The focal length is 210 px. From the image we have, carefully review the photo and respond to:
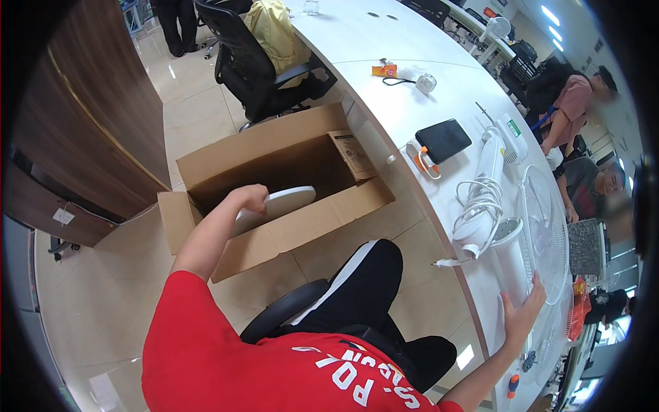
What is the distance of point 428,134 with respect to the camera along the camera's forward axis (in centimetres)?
37.1

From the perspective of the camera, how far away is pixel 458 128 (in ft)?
1.339

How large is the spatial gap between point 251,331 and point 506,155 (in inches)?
32.95

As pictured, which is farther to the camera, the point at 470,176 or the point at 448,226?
the point at 470,176

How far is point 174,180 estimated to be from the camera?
106.2 centimetres

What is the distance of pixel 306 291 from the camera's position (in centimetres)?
50.7

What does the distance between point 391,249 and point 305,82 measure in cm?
78.8

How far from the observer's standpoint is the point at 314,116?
2.130 ft

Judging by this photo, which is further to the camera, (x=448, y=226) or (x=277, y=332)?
(x=277, y=332)

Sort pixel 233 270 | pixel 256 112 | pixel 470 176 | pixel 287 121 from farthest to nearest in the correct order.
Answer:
pixel 256 112 → pixel 287 121 → pixel 233 270 → pixel 470 176

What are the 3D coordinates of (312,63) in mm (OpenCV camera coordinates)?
(-54, -531, 649)

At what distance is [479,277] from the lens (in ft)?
1.166

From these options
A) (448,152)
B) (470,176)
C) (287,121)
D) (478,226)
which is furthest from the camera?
(287,121)

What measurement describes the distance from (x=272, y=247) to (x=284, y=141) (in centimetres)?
33.0

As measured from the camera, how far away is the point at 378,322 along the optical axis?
0.538m

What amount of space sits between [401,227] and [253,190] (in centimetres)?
92.6

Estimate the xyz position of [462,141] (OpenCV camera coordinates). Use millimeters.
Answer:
(312, -151, 395)

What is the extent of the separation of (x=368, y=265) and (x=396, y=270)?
0.114 m

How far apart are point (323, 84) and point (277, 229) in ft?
2.273

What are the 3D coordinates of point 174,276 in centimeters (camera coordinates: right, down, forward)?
(-26.8, 12.2, 28.3)

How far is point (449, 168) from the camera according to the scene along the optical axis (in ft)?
1.342

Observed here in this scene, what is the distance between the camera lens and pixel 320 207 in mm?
616

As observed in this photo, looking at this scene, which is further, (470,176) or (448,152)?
(470,176)
